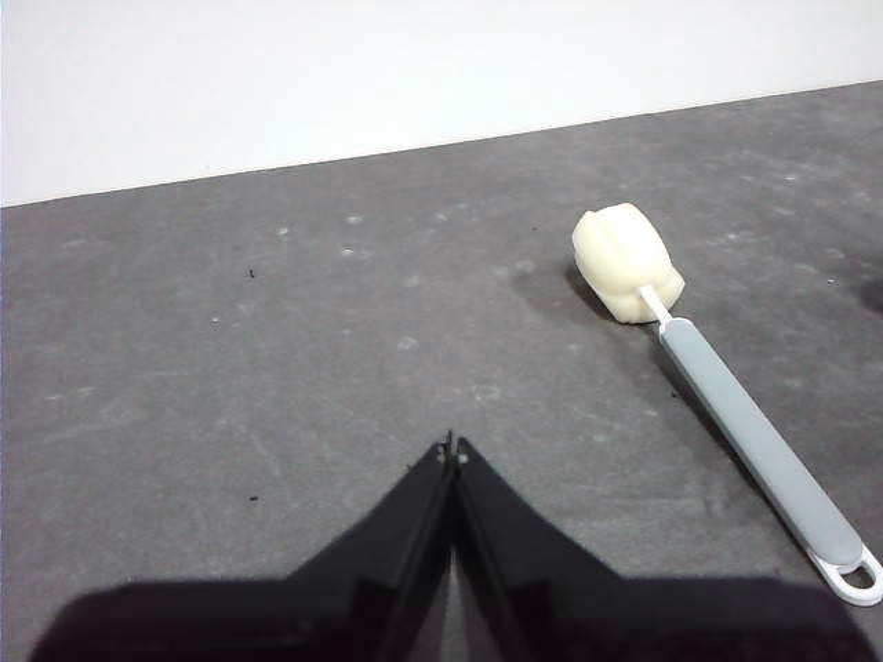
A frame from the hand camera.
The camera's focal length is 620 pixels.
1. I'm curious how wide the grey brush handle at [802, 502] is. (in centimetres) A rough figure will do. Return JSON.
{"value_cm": 2}
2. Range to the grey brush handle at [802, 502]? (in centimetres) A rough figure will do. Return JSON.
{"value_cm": 25}
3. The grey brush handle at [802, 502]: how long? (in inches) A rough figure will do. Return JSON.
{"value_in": 6}
